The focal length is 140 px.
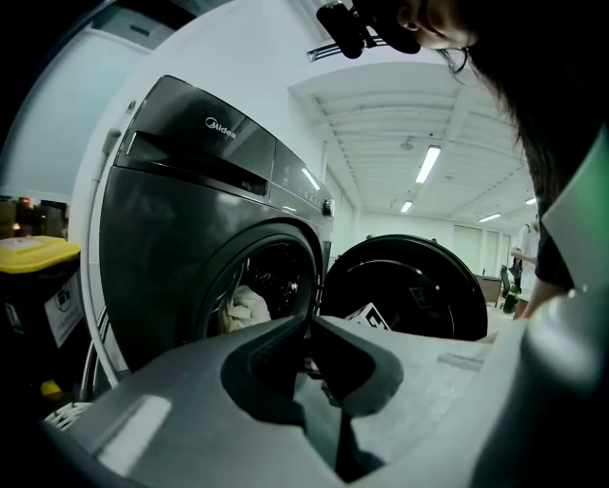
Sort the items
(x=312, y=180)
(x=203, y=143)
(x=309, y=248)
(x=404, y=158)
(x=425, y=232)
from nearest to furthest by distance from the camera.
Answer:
(x=203, y=143) < (x=312, y=180) < (x=309, y=248) < (x=404, y=158) < (x=425, y=232)

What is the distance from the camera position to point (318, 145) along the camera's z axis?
75.10 inches

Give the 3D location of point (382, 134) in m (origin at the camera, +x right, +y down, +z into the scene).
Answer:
(1.210, -1.823, 1.822)

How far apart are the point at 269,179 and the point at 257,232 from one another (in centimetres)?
9.0

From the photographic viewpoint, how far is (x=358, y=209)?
5.380 m

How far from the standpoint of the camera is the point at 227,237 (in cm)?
17.6

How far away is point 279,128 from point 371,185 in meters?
3.388

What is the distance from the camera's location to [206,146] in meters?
0.129

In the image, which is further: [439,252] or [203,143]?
[439,252]

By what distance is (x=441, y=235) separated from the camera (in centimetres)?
435.5

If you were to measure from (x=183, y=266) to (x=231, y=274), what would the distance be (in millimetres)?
72

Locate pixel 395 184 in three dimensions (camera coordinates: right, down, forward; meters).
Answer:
(2.355, -1.681, 3.317)

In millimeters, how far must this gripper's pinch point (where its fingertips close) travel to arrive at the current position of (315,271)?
371

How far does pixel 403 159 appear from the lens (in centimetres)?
226.9

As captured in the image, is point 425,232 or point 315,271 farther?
point 425,232

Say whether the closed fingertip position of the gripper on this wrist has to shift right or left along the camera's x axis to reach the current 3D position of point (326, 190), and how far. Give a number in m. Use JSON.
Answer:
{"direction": "right", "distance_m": 0.056}

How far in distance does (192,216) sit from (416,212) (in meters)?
6.452

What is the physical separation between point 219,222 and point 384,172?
3.812 metres

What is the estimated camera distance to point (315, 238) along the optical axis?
1.354ft

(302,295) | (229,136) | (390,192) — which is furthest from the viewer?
(390,192)

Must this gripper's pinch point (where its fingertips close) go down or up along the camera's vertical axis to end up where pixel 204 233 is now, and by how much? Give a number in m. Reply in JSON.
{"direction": "up", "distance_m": 0.069}

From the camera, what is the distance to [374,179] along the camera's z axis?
3384mm

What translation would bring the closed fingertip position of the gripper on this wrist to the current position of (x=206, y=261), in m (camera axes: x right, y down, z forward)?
(-0.133, -0.035, 0.045)

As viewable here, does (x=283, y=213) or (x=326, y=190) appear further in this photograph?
(x=326, y=190)

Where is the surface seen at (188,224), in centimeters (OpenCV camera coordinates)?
(-13.1, -2.5, 13.1)

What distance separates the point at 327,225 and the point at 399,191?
436.2 centimetres

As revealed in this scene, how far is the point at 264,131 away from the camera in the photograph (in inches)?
7.64
